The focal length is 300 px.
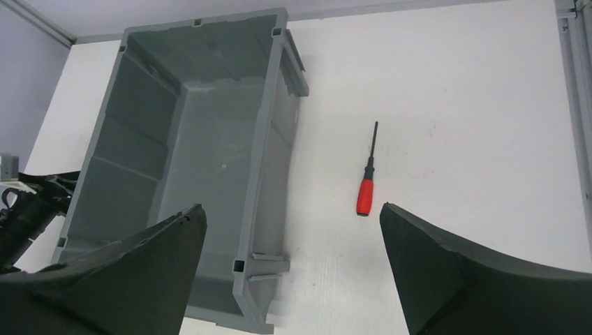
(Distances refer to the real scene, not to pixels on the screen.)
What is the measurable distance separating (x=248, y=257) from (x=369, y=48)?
443mm

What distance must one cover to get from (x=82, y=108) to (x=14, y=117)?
0.178 metres

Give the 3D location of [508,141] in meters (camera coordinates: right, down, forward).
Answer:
(0.325, -0.044, 0.458)

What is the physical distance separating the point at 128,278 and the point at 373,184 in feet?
1.426

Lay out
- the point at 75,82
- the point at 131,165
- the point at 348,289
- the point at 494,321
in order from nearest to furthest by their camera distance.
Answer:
the point at 494,321 → the point at 348,289 → the point at 131,165 → the point at 75,82

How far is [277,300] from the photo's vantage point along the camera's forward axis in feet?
1.565

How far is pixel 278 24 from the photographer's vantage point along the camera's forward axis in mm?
420

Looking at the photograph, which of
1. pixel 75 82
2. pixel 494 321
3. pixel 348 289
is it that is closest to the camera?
pixel 494 321

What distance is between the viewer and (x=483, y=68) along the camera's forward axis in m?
0.502

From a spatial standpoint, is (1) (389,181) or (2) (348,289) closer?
(2) (348,289)

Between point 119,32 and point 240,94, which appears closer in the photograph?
point 240,94

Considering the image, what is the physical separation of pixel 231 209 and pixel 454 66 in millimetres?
463

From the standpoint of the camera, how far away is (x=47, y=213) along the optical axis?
497 millimetres

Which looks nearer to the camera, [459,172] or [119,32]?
[459,172]

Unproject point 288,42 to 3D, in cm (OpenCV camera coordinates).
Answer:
(-1.1, -18.5, 43.6)

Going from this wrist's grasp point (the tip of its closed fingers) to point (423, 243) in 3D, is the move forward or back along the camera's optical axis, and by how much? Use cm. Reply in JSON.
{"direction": "back", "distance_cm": 5.0}

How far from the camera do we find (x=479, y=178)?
0.453 meters

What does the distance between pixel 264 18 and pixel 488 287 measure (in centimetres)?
45.3

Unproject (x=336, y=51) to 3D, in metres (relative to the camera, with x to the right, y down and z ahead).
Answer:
(0.077, -0.232, 0.586)

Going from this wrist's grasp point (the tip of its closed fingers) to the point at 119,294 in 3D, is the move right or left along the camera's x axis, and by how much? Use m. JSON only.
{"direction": "left", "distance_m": 0.044}

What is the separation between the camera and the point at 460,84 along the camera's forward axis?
503 mm

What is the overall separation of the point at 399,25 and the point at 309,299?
0.517 meters

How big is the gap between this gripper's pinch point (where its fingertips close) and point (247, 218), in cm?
21.6

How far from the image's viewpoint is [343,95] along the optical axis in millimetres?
552

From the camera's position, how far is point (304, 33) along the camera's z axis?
24.35 inches

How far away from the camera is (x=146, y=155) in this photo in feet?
1.810

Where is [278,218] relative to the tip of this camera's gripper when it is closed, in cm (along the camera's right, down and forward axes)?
(-2.7, 5.8, 33.2)
